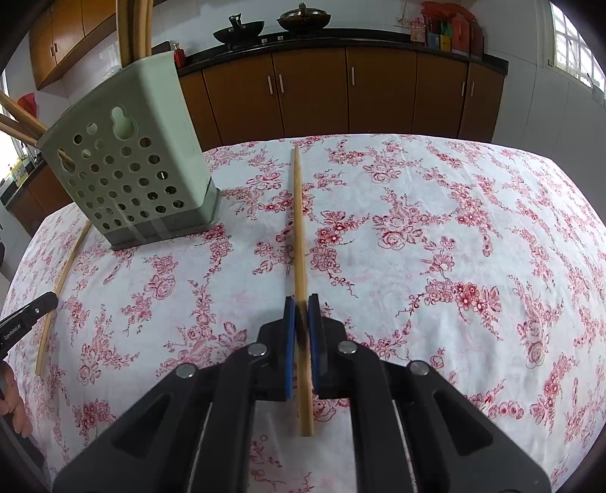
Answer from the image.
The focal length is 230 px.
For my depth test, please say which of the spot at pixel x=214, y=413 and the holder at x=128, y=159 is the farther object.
the holder at x=128, y=159
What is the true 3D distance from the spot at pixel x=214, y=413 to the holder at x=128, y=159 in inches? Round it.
6 inches
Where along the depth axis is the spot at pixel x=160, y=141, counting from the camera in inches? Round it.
5 inches
